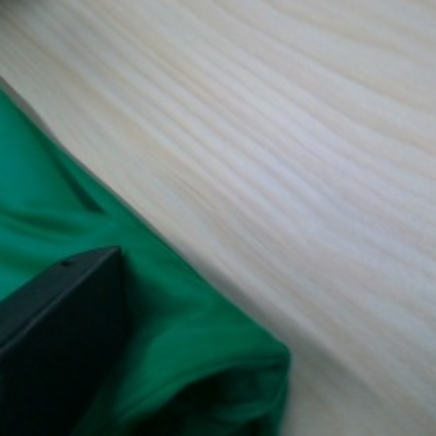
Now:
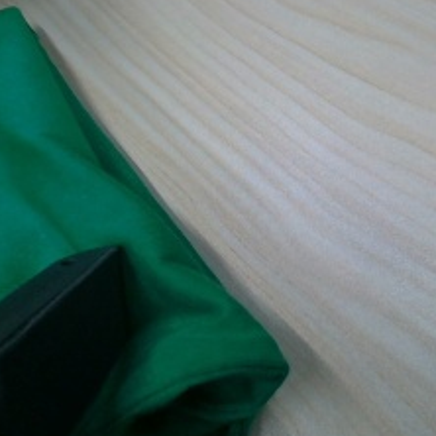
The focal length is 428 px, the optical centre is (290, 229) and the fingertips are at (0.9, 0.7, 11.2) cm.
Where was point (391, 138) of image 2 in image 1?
[394, 140]
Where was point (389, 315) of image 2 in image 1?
[404, 305]
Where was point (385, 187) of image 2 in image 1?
[392, 186]
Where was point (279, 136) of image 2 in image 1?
[289, 141]
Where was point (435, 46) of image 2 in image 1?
[429, 49]
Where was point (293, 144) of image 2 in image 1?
[303, 148]
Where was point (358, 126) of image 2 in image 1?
[362, 129]
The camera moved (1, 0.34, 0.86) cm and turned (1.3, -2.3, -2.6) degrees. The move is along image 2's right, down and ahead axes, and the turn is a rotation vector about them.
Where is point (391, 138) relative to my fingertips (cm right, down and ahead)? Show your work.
Match in image 1: (394, 140)
Lens distortion: small
With the camera's turn undone = (394, 140) rotated by (-1.3, 2.3, 2.6) degrees = (416, 154)
Parallax in x = 416 - 391 = 25 px
Pixels from centre = 416 - 290 = 126 px
Depth = (focal length · move right - pixels from centre · move ahead) / parallax = (428 · 1 - 126 · 0.86) / 25 = (428 - 108.36) / 25 = 319.64 / 25 = 12.8 cm
Right of the camera = (x - centre x) · depth / focal length = (391 - 290) · 12.8 / 428 = 3.0 cm
Down from the camera = (y - centre y) · depth / focal length = (138 - 229) · 12.8 / 428 = -2.7 cm
Offset = (right, down, depth) - fingertips = (3.0, -2.7, 12.8) - (0.9, 0.7, 11.2) = (2.1, -3.4, 1.6) cm
Between the fingers? no
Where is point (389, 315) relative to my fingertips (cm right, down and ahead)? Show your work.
Match in image 1: (404, 305)
Lens distortion: small
With the camera's turn undone = (404, 305) rotated by (-1.3, 2.3, 2.6) degrees = (419, 322)
Parallax in x = 419 - 389 = 30 px
Pixels from centre = 419 - 290 = 129 px
Depth = (focal length · move right - pixels from centre · move ahead) / parallax = (428 · 1 - 129 · 0.86) / 30 = (428 - 110.94) / 30 = 317.06 / 30 = 10.6 cm
Right of the camera = (x - centre x) · depth / focal length = (389 - 290) · 10.6 / 428 = 2.5 cm
Down from the camera = (y - centre y) · depth / focal length = (315 - 229) · 10.6 / 428 = 2.1 cm
Offset = (right, down, depth) - fingertips = (2.5, 2.1, 10.6) - (0.9, 0.7, 11.2) = (1.6, 1.4, -0.6) cm
Between the fingers? maybe
